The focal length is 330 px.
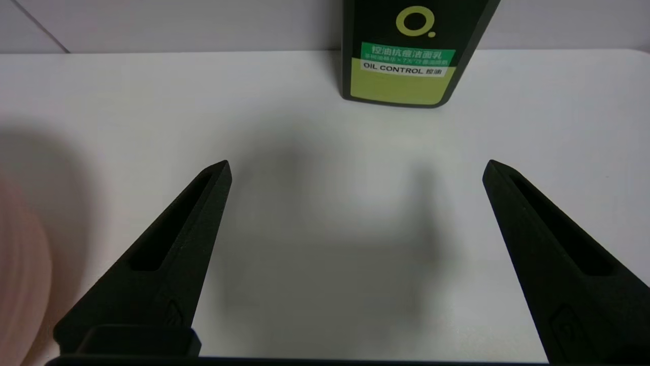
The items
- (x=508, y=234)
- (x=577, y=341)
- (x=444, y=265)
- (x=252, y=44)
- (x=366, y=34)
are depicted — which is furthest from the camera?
(x=252, y=44)

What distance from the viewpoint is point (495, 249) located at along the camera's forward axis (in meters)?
0.17

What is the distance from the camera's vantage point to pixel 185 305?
0.266 ft

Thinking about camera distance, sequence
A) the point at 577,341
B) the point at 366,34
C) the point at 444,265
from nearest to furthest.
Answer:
the point at 577,341 < the point at 366,34 < the point at 444,265

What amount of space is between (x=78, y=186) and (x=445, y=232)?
213mm

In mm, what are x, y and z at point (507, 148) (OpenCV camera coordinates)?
(106, -22, 194)

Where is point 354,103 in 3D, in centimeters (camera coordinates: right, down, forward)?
(1.7, -5.2, 20.9)

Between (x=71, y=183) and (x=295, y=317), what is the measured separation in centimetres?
15.5

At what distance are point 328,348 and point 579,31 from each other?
24.1 centimetres

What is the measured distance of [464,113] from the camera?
204mm

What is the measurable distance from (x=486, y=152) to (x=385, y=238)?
8.0 cm

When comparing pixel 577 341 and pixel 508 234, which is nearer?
pixel 577 341

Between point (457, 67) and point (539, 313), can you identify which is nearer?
point (539, 313)

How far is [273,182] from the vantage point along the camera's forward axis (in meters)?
0.19

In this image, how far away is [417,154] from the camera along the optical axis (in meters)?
0.19

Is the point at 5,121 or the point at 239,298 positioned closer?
the point at 239,298

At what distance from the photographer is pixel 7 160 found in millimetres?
202

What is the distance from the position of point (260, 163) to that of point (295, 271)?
66 mm

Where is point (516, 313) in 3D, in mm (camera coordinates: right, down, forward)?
(93, 63, 161)

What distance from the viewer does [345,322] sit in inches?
6.38

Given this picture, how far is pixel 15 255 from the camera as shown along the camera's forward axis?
5.12 inches

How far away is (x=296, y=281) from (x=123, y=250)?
9.7 centimetres

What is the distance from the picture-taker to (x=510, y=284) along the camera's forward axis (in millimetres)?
166
